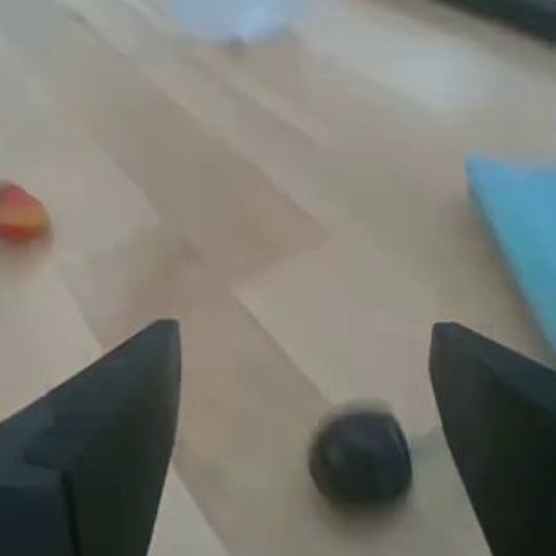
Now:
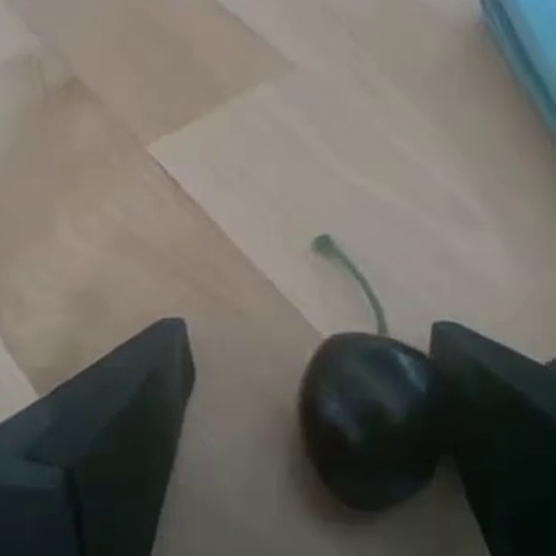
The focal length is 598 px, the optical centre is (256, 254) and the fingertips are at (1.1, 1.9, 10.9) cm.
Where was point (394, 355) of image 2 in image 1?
[384, 426]
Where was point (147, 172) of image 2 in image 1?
[232, 308]
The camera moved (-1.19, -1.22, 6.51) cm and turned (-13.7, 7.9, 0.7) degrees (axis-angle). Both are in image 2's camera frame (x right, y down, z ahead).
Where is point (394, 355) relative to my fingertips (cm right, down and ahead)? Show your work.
Match in image 1: (384, 426)
Lens distortion: small
With the camera's turn undone = (384, 426) rotated by (13.7, -7.9, -0.7) degrees = (297, 276)
Shift in x = 297 - 394 = -97 px
Pixels from centre = 297 - 256 = 41 px
Depth = (focal length * move right - pixels from centre * move ahead) / shift = (598 * (-1.19) - 41 * 6.51) / (-97) = (-711.62 - 266.91) / (-97) = -978.53 / (-97) = 10.1 cm
Right of the camera = (x - centre x) * depth / focal length = (394 - 256) * 10.1 / 598 = 2.3 cm
Down from the camera = (y - centre y) * depth / focal length = (355 - 254) * 10.1 / 598 = 1.7 cm
From the fingertips = (right, down, depth) - fingertips = (2.3, 1.7, 10.1) - (1.1, 1.9, 10.9) = (1.2, -0.2, -0.8) cm
Between the fingers? yes
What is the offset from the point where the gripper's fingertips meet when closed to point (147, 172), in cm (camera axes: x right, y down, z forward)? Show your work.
Match in image 1: (232, 308)
Lens distortion: small
With the camera's turn undone = (232, 308) rotated by (13.7, -7.9, -0.7) degrees = (147, 165)
Shift in y = 165 - 172 = -7 px, too small to triangulate
Estimated depth ≈ 13.0 cm
Right of the camera = (x - centre x) * depth / focal length = (147 - 256) * 13.0 / 598 = -2.4 cm
Down from the camera = (y - centre y) * depth / focal length = (172 - 254) * 13.0 / 598 = -1.8 cm
From the fingertips = (right, down, depth) - fingertips = (-2.4, -1.8, 13.0) - (1.1, 1.9, 10.9) = (-3.5, -3.7, 2.1) cm
Between the fingers? no
